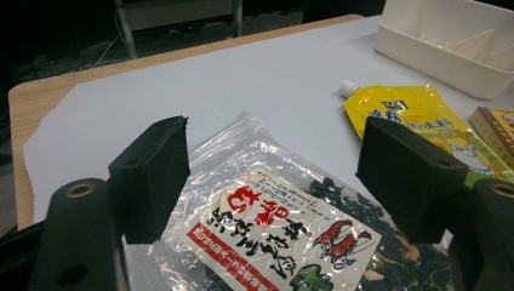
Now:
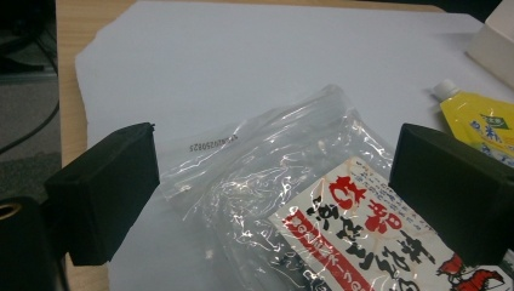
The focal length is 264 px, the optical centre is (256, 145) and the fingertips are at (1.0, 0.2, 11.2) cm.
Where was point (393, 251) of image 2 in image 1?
[276, 236]
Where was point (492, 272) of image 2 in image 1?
[362, 232]
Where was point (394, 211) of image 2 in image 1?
[284, 204]
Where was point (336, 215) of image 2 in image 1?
[230, 219]
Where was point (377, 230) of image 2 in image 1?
[265, 223]
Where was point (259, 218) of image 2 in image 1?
[168, 236]
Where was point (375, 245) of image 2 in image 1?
[261, 235]
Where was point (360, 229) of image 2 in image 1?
[250, 225]
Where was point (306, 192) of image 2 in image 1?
[207, 206]
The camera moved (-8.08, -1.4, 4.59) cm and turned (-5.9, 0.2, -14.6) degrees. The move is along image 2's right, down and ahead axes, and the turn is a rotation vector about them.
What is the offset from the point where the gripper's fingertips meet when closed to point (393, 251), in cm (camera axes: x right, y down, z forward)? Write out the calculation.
In image 1: (276, 236)
Lens distortion: small
With the camera's turn undone = (276, 236) rotated by (5.9, -0.2, 14.6) degrees = (255, 209)
Parallax in x = 255 - 393 = -138 px
Pixels from centre = 255 - 256 = -1 px
Depth = (focal length * move right - pixels from centre * move ahead) / parallax = (264 * (-8.08) - (-1) * 4.59) / (-138) = (-2133.12 - (-4.59)) / (-138) = -2128.53 / (-138) = 15.4 cm
Right of the camera = (x - centre x) * depth / focal length = (393 - 256) * 15.4 / 264 = 8.0 cm
Down from the camera = (y - centre y) * depth / focal length = (251 - 145) * 15.4 / 264 = 6.2 cm
From the fingertips = (right, down, depth) - fingertips = (8.0, 6.2, 15.4) - (1.0, 0.2, 11.2) = (7.0, 6.0, 4.2) cm
Would the fingertips close on that exact spot? no
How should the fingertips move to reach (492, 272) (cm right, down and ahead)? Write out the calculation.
In image 1: (362, 232)
Lens distortion: small
With the camera's turn undone = (362, 232) rotated by (5.9, -0.2, 14.6) degrees = (336, 226)
Parallax in x = 336 - 492 = -156 px
Pixels from centre = 336 - 256 = 80 px
Depth = (focal length * move right - pixels from centre * move ahead) / parallax = (264 * (-8.08) - 80 * 4.59) / (-156) = (-2133.12 - 367.2) / (-156) = -2500.32 / (-156) = 16.0 cm
Right of the camera = (x - centre x) * depth / focal length = (492 - 256) * 16.0 / 264 = 14.3 cm
Down from the camera = (y - centre y) * depth / focal length = (272 - 145) * 16.0 / 264 = 7.7 cm
From the fingertips = (right, down, depth) - fingertips = (14.3, 7.7, 16.0) - (1.0, 0.2, 11.2) = (13.3, 7.5, 4.8) cm
Would the fingertips close on that exact spot? no
